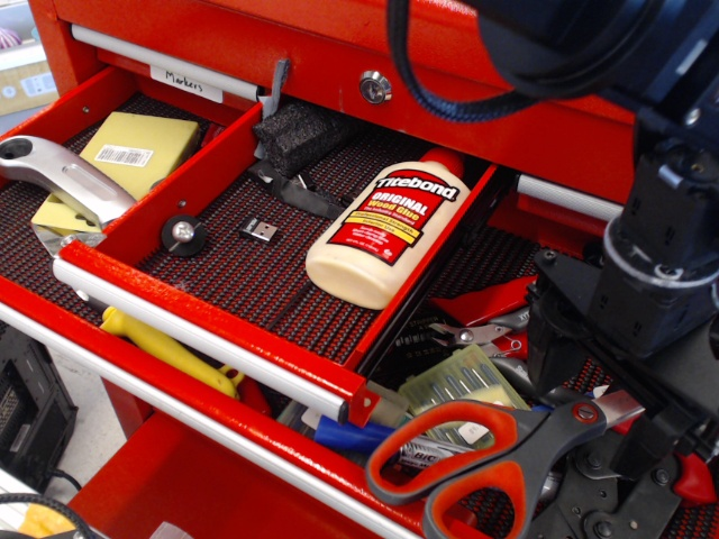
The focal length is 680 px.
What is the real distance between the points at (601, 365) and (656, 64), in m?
0.164
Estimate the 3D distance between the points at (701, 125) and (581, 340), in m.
0.143
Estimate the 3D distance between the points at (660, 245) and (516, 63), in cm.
11.0
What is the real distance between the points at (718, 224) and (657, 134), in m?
0.035
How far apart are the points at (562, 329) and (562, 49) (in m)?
0.189
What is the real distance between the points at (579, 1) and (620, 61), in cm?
1.4
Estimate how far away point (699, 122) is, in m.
0.166
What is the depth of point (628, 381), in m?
0.278
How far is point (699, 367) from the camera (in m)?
0.256
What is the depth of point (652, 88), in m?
0.159
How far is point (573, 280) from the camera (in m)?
0.287
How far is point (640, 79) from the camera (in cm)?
15.6
